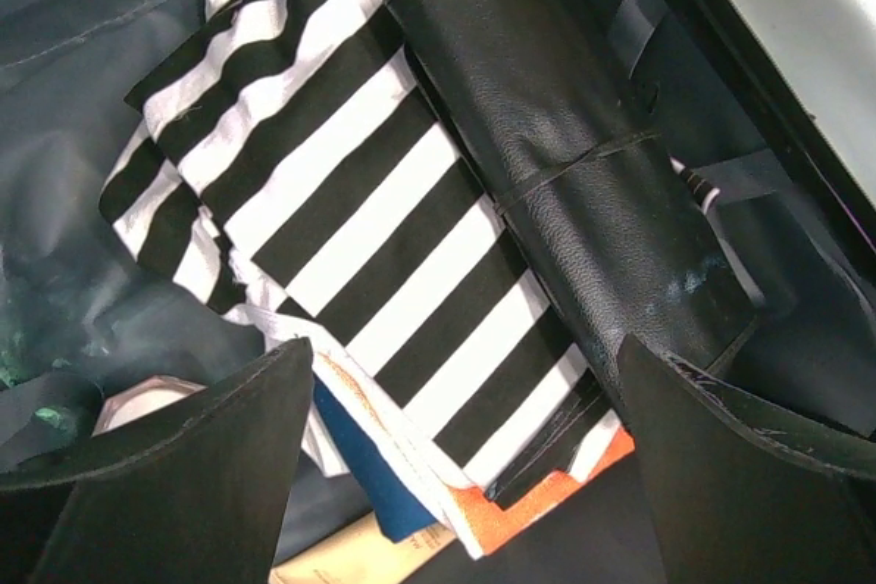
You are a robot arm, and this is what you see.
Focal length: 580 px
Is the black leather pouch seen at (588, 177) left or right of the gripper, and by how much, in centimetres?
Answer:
Right by 5.4 centimetres.
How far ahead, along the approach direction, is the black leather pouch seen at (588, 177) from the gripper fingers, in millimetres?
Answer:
124 millimetres.
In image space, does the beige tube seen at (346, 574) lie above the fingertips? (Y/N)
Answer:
N.
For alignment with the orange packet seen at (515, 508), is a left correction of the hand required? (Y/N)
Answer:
N.
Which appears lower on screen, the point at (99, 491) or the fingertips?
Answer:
The point at (99, 491).
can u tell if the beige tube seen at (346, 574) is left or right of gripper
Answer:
Left.
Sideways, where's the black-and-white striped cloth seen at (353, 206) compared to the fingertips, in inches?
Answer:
Left by 2.0 inches.
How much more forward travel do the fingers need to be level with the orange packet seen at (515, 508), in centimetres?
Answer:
1.1 centimetres.
